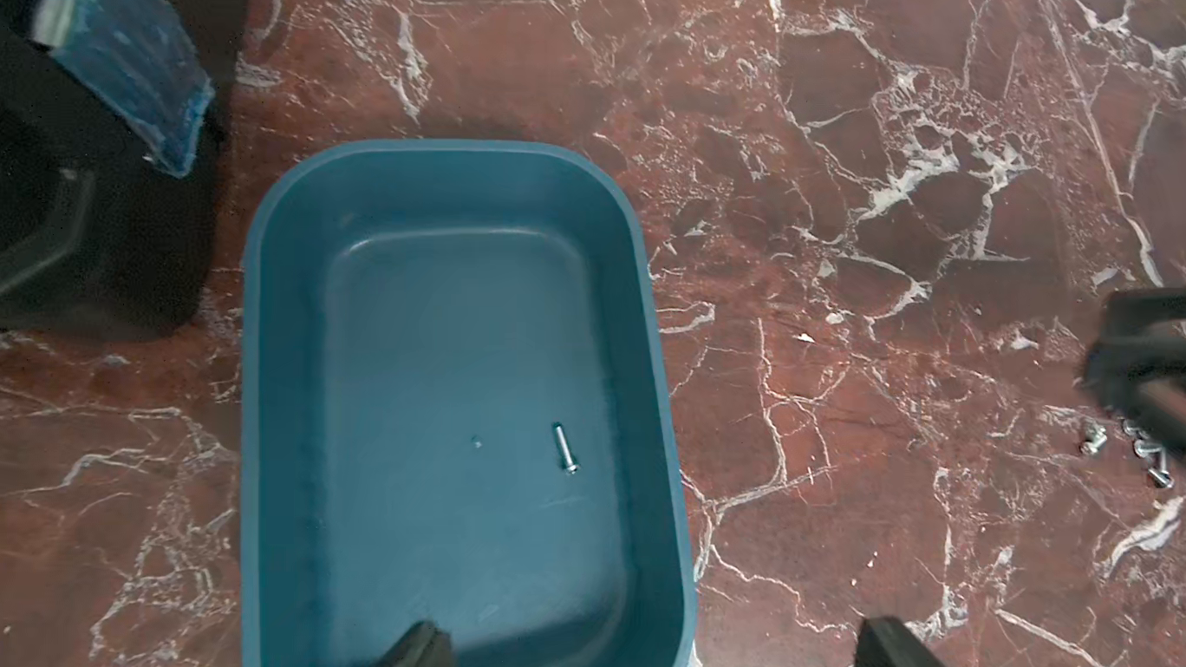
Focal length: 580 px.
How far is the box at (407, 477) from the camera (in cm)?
22.5
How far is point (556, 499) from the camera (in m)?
0.298
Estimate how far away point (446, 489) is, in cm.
28.4
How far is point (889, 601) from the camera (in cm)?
34.3
